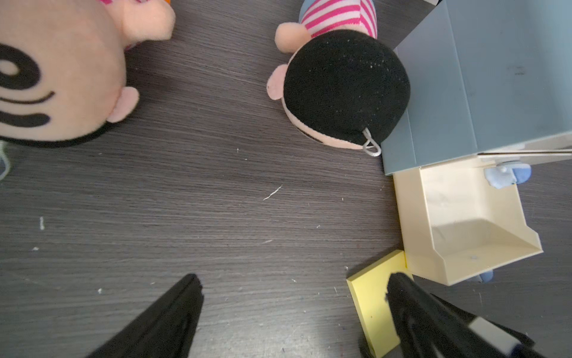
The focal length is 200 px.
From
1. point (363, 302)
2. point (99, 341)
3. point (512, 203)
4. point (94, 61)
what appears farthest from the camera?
point (512, 203)

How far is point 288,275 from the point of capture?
0.204 metres

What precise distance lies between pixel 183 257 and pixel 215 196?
57 mm

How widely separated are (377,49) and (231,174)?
16.5 centimetres

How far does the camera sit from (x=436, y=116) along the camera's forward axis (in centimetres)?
18.6

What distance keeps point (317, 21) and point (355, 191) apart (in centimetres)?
17.4

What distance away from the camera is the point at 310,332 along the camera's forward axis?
200 millimetres

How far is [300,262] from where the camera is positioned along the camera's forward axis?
0.687ft

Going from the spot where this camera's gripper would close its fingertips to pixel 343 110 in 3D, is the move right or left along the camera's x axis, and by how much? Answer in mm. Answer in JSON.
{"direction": "right", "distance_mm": 42}

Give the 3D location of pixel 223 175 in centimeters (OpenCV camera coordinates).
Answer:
(-6.7, 0.3, 20.2)

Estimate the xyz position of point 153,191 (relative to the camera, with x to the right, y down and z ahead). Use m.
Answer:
(-0.125, 0.016, 0.182)

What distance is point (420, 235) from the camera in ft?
0.698

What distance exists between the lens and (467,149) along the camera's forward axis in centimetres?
16.1

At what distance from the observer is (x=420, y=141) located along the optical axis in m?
0.202

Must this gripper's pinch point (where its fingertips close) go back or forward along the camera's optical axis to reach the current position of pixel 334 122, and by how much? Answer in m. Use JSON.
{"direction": "forward", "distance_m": 0.068}

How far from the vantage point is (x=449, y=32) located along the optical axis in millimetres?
171

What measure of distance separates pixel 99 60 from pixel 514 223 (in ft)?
1.523

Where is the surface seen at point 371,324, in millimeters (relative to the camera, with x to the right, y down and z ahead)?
(85, 149, 210)

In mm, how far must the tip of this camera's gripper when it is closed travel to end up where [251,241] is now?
112

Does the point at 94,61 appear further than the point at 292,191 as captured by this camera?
No

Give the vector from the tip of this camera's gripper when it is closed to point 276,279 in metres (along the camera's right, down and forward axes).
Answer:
(-0.014, 0.049, 0.104)

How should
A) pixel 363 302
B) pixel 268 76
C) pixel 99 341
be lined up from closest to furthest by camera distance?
pixel 99 341 < pixel 363 302 < pixel 268 76

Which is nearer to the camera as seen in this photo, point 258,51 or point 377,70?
point 377,70

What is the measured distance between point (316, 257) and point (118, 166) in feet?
0.678

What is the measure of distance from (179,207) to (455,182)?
358mm

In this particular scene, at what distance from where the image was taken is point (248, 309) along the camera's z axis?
0.188 meters

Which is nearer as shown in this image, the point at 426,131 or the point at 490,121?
the point at 490,121
